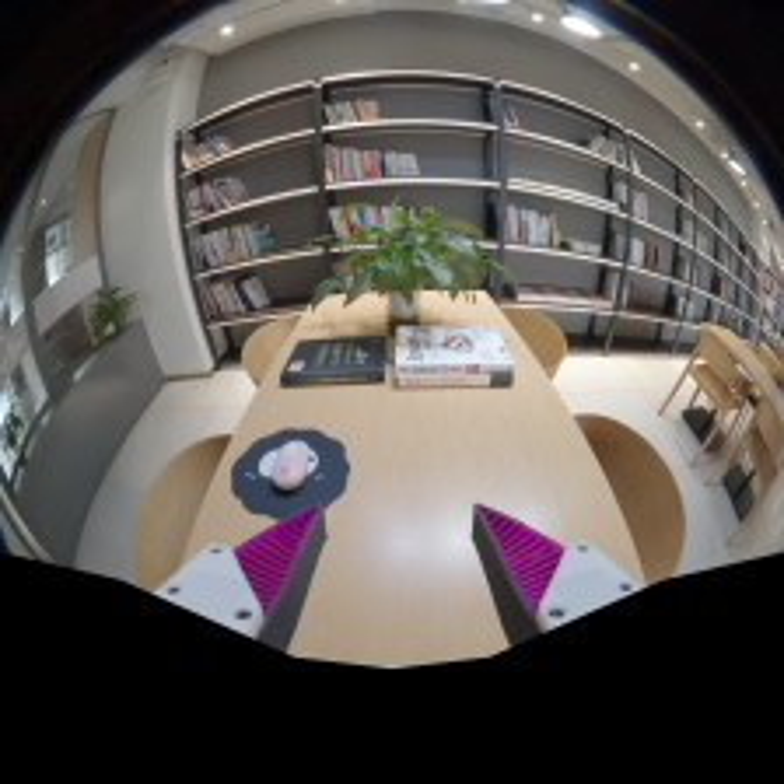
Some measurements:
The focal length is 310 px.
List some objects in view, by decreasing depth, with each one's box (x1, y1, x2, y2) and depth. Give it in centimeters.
1. white book: [242, 276, 270, 308]; 207.2 cm
2. white book: [399, 154, 420, 175]; 158.2 cm
3. wooden chair: [242, 318, 298, 385]; 101.7 cm
4. wooden chair: [500, 308, 567, 378]; 97.7 cm
5. green potted plant: [312, 203, 514, 326]; 73.0 cm
6. black book: [280, 336, 385, 385]; 72.4 cm
7. white book: [396, 326, 514, 374]; 70.9 cm
8. white book: [396, 371, 514, 388]; 65.4 cm
9. dark round mouse pad: [231, 430, 350, 522]; 49.8 cm
10. wooden chair: [133, 438, 231, 592]; 47.7 cm
11. pink computer mouse: [270, 441, 308, 490]; 46.8 cm
12. wooden table: [186, 294, 644, 665]; 34.0 cm

